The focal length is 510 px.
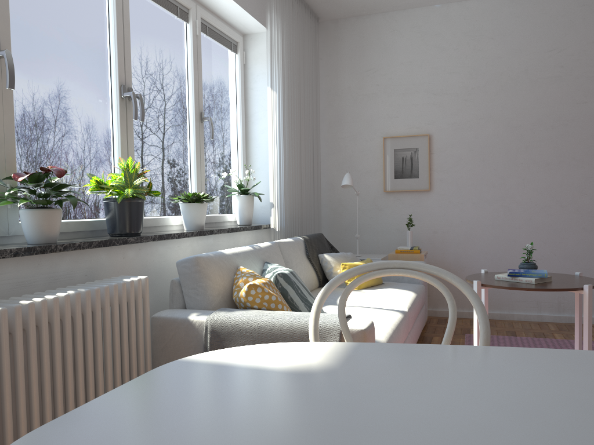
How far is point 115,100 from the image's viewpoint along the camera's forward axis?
2658 millimetres

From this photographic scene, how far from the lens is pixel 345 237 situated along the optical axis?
515 cm

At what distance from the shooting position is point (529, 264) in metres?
2.71

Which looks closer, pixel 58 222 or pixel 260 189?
pixel 58 222

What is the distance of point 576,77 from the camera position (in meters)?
4.41

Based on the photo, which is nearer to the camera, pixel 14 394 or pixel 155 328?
pixel 14 394

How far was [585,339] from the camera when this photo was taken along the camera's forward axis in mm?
2282

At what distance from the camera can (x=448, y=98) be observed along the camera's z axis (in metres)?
4.76

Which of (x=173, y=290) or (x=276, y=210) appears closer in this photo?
(x=173, y=290)

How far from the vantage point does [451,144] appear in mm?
4771

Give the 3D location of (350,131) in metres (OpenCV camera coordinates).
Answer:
(0.52, -0.99, 5.08)

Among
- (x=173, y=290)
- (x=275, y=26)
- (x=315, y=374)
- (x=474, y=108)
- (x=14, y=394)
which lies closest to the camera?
(x=315, y=374)

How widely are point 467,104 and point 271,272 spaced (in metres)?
2.96

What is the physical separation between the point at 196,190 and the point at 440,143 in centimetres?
251

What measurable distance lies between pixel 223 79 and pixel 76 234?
6.31 feet

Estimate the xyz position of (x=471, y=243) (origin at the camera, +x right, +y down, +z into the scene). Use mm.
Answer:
(1612, 107, 4756)

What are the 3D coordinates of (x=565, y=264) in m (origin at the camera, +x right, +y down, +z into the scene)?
(2.36, 0.29, 4.51)

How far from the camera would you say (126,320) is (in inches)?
79.5

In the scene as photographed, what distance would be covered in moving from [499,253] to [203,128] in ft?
9.43

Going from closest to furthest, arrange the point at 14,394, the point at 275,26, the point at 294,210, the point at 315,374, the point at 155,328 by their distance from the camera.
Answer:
the point at 315,374, the point at 14,394, the point at 155,328, the point at 275,26, the point at 294,210

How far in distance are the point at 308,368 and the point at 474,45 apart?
14.8 ft

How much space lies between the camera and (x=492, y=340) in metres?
3.95

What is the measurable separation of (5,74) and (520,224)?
13.5 feet
